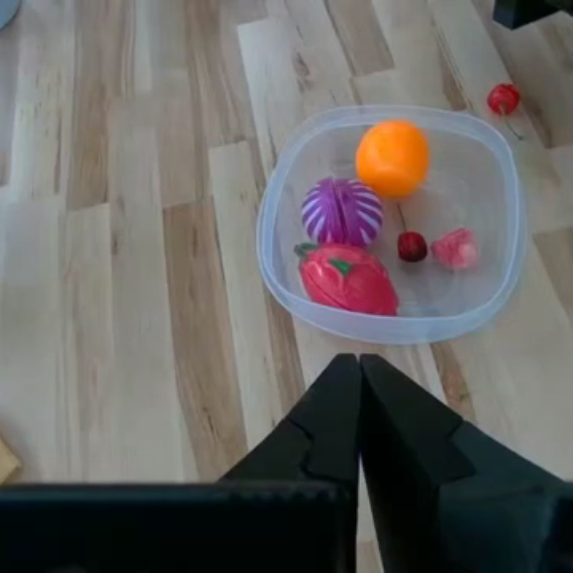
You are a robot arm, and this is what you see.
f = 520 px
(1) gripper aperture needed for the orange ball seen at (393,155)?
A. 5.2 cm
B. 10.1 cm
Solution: A.
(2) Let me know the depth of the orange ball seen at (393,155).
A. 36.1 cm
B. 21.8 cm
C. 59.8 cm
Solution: A.
